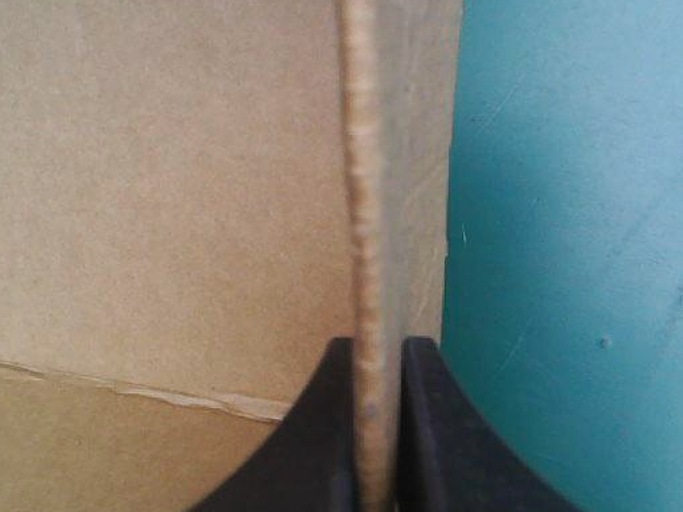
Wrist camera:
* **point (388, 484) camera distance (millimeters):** 100
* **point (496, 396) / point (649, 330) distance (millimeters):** 72
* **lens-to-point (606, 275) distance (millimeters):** 290
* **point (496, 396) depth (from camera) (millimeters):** 303
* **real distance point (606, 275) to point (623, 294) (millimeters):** 10
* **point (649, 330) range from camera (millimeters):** 282
